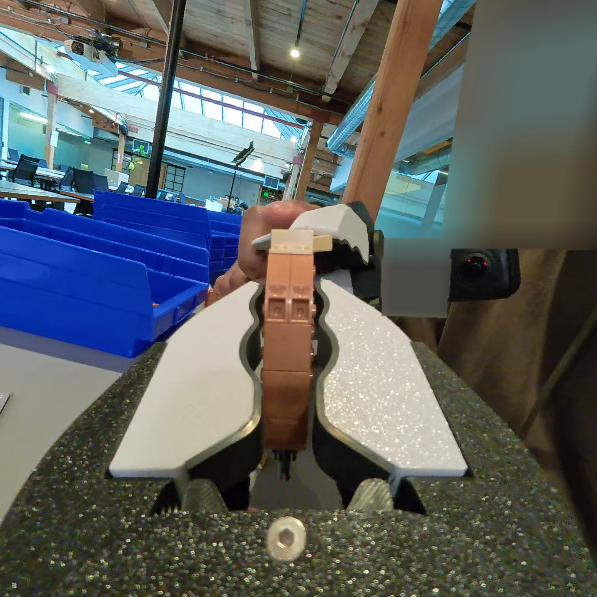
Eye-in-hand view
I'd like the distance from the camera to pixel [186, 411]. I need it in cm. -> That's 7.3 centimeters.
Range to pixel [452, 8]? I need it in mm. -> It's about 2317 millimeters away.
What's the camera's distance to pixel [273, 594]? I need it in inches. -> About 1.7 inches from the camera.
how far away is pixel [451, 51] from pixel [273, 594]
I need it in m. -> About 4.834 meters.
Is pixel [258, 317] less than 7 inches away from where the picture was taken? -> Yep.
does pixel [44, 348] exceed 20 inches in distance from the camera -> Nope.
